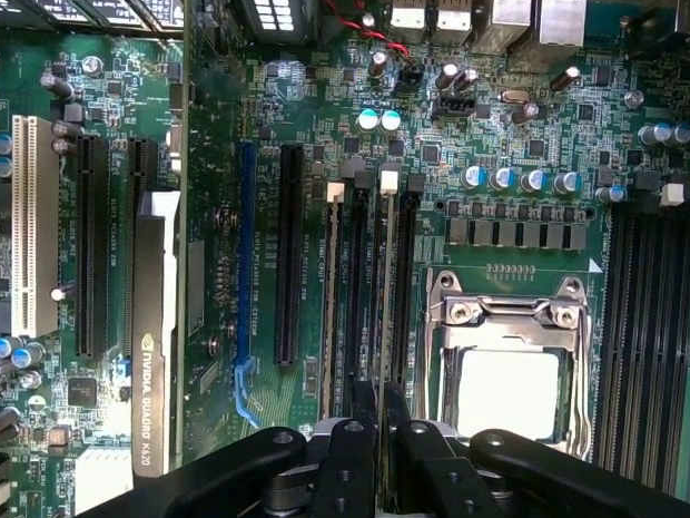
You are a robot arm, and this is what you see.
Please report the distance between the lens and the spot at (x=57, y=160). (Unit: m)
From the viewpoint of this photo, the spot at (x=57, y=160) is 0.175 metres away.
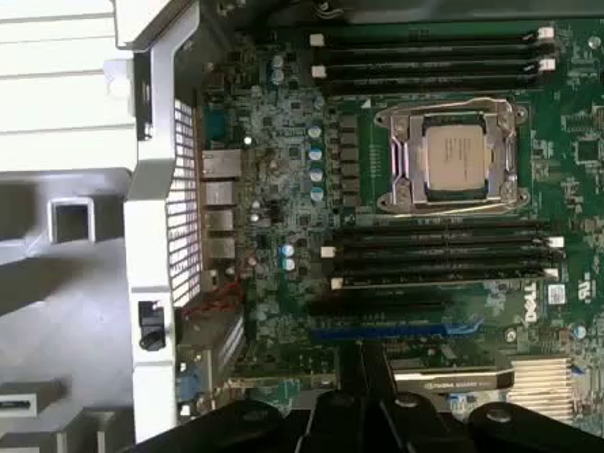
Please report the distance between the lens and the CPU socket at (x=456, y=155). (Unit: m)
From the viewpoint of this photo, the CPU socket at (x=456, y=155) is 0.345 metres away.
